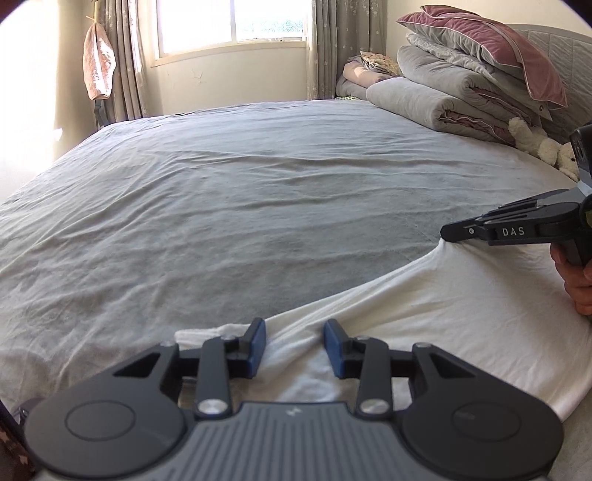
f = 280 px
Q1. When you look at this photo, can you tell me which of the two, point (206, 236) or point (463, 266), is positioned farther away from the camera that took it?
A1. Point (206, 236) lies farther out.

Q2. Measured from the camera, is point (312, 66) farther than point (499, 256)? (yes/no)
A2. yes

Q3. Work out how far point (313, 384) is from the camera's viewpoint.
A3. Approximately 5.3 in.

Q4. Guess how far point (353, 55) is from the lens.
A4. 75.7 in, roughly.

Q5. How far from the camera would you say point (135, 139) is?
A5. Estimated at 30.4 in.

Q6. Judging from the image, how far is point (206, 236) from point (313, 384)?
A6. Around 7.0 in.

